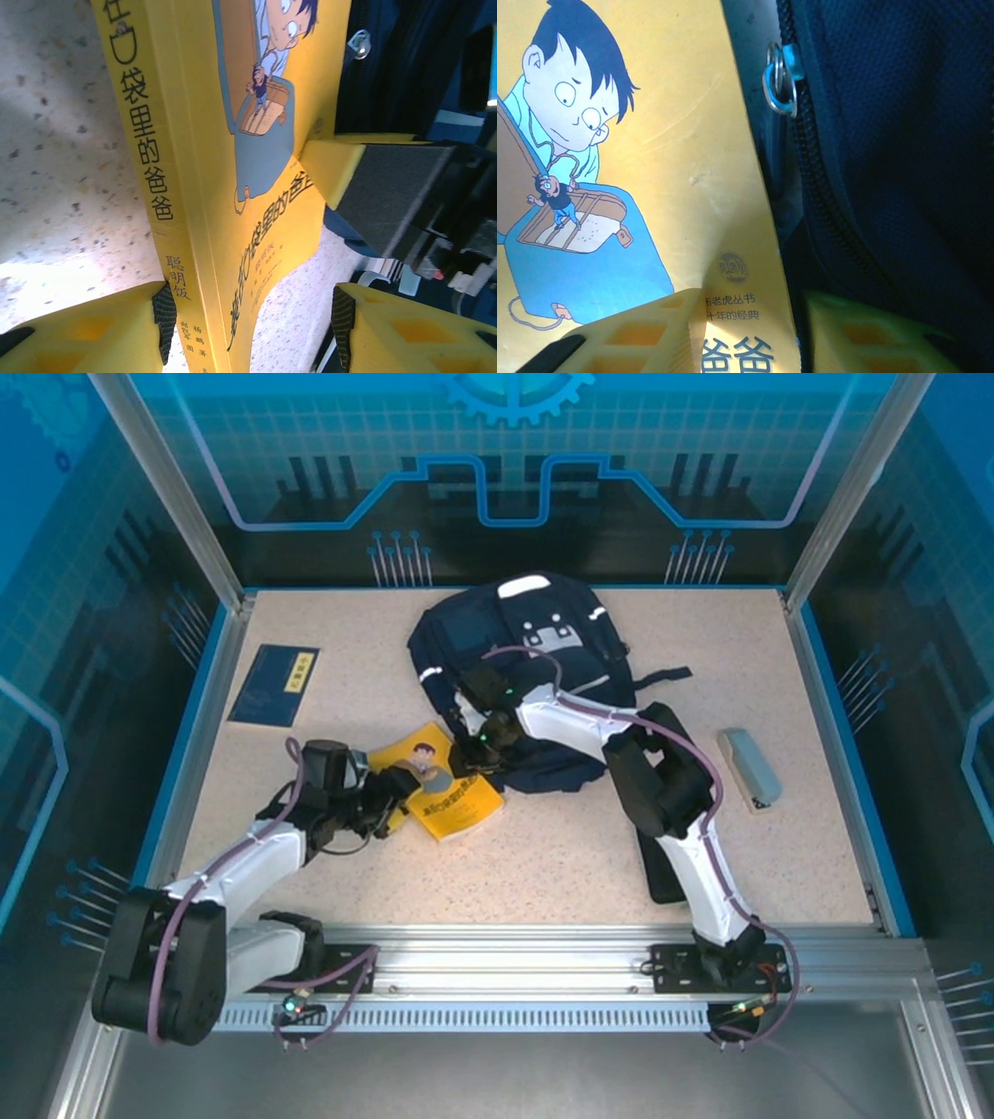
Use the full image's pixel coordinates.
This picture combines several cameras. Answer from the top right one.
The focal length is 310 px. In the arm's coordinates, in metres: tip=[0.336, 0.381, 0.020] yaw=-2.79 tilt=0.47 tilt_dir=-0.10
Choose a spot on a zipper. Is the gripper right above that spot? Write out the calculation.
Zipper: at (807, 155)
Going straight down, the gripper lands at: (751, 302)
Error right in the image ≈ 0.018 m
Error up in the image ≈ 0.048 m
Image right, in the arm's axes = (cos(yaw), sin(yaw)) = (cos(-2.79), sin(-2.79)) = (-0.939, -0.344)
Image up, in the arm's axes = (-sin(yaw), cos(yaw)) = (0.344, -0.939)
Move = error right × image right + error up × image up = 0.018 × (-0.939, -0.344) + 0.048 × (0.344, -0.939) = (0.000, -0.051) m
New position = tip + move = (0.336, 0.381) + (0.000, -0.051) = (0.336, 0.330) m
Distance to move = √(0.000² + (-0.051)²) = 0.051 m
Lined up (within 0.02 m)? 0.051 ≥ 0.02, so no
